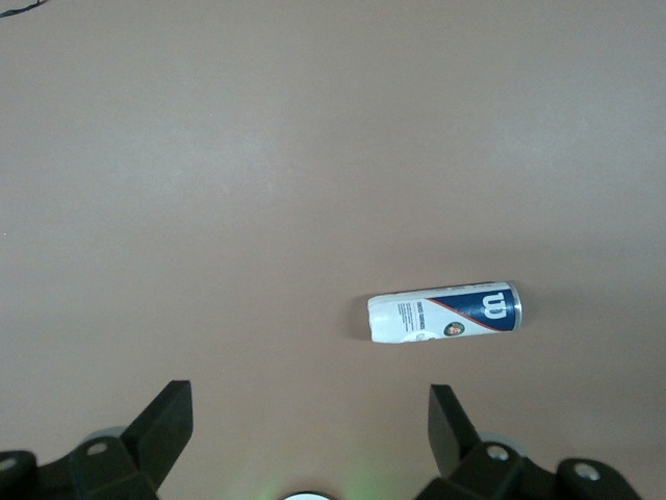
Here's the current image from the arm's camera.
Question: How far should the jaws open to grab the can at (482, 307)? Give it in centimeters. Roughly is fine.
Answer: 7 centimeters.

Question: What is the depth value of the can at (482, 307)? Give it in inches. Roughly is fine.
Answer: 23 inches.

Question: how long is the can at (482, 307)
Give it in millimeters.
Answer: 215 millimeters.

